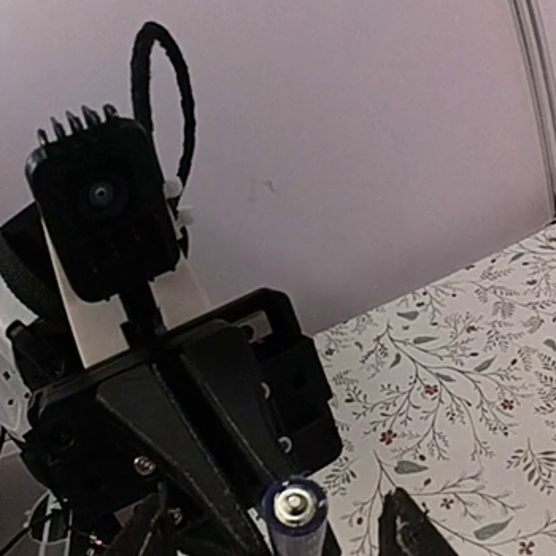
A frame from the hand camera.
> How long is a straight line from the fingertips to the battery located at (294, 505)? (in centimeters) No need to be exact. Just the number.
2
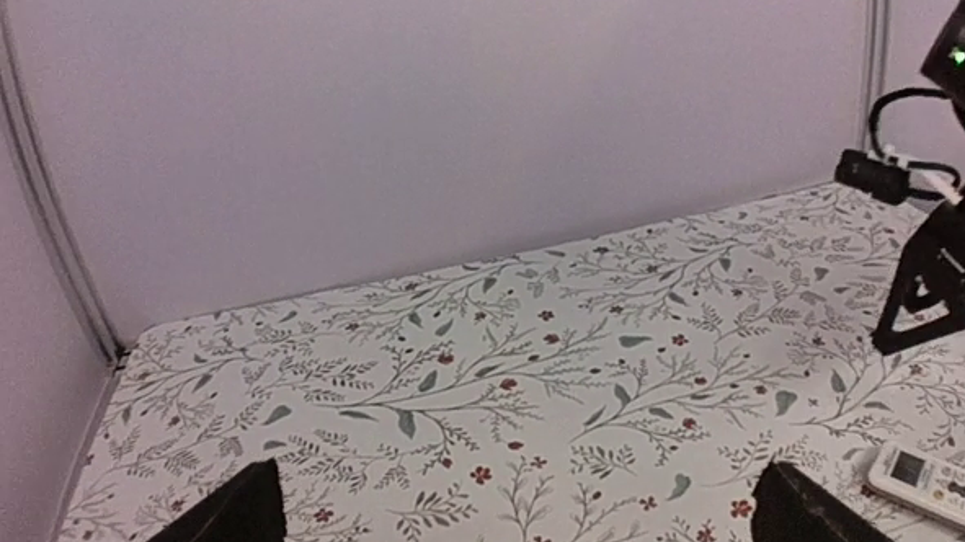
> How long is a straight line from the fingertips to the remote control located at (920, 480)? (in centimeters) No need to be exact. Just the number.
41
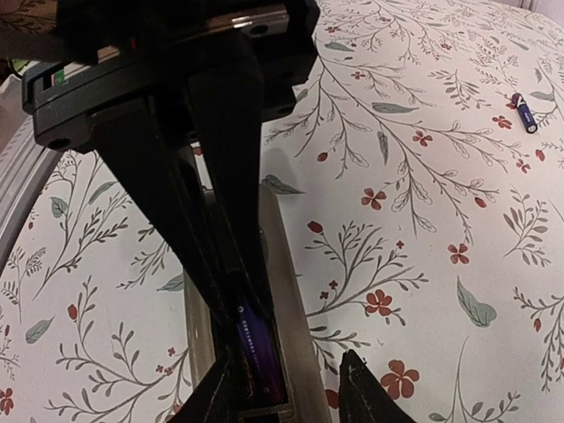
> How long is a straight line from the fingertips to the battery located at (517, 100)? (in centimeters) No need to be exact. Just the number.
25
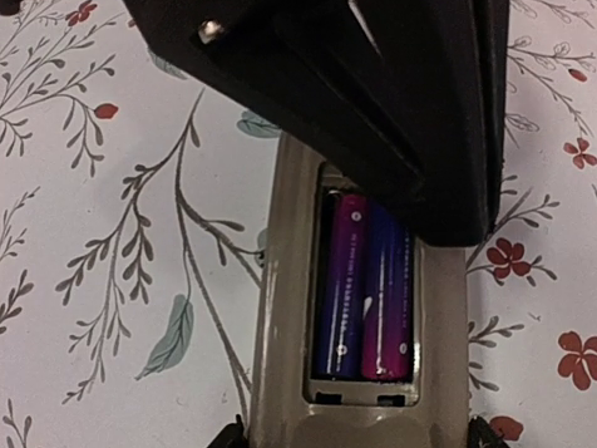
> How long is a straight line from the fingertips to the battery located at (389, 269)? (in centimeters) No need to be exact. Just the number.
4
